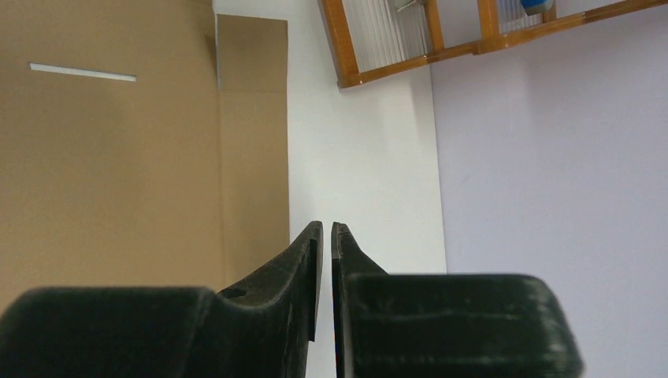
**Question:** What is the depth value of pixel (255, 168)?
**Answer:** 0.316 m

**Question:** Taking pixel (204, 168) as the reference, how far behind it is pixel (606, 277) in depth?
**Answer:** 0.094 m

**Question:** Which sits closer to the camera, pixel (417, 172) or pixel (72, 83), in this frame?
**Answer:** pixel (72, 83)

**Question:** How far back from the lens is pixel (588, 190)?
**Answer:** 0.373 m

